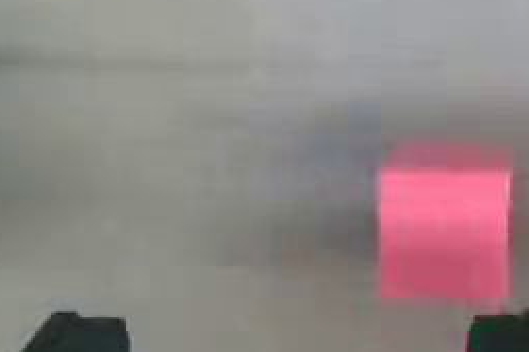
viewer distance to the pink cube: 35.6 cm
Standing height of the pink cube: 12.3 cm
